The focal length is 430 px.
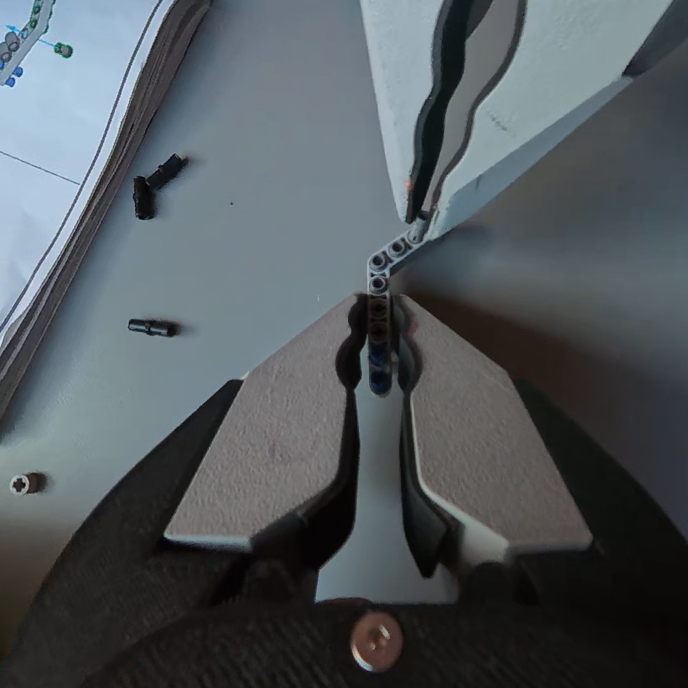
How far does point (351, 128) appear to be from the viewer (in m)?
0.166

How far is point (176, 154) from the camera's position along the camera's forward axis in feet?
0.567

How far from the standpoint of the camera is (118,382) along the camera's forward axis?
169mm

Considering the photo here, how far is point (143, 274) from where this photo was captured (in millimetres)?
174

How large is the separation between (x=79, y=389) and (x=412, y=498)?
148mm

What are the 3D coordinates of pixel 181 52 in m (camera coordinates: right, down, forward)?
(-0.065, -0.119, 0.182)

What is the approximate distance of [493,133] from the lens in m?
0.093

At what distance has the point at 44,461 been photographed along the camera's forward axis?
169 mm

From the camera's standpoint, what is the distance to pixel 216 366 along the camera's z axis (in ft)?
0.535

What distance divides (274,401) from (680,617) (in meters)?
0.074

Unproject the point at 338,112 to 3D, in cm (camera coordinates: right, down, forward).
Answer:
(-0.1, -9.0, 16.8)

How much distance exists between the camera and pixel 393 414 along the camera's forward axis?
14.9 cm

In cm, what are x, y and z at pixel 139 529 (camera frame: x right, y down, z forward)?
(-3.0, 2.8, 6.9)

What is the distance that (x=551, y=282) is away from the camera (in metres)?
0.145
